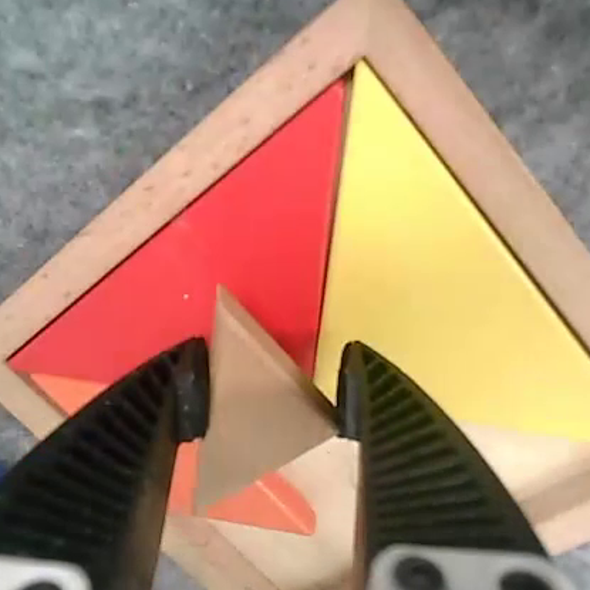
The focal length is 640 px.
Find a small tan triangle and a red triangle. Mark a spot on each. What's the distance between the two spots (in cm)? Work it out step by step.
Small tan triangle: at (270, 415), depth: about 12.0 cm
Red triangle: at (252, 238), depth: about 13.0 cm
Gap in the image plane: about 3.3 cm
Depth gap = 13.0 - 12.0 = 1.0 cm
Straight-line distance = sqrt(gap in the image plane^2 + depth gap^2) = sqrt(3.3^2 + 1.0^2) = 3.4 cm
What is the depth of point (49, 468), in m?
0.091
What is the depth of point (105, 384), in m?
0.150
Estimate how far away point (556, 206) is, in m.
0.127
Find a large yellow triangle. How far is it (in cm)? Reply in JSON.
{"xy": [425, 285], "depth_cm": 13.2}
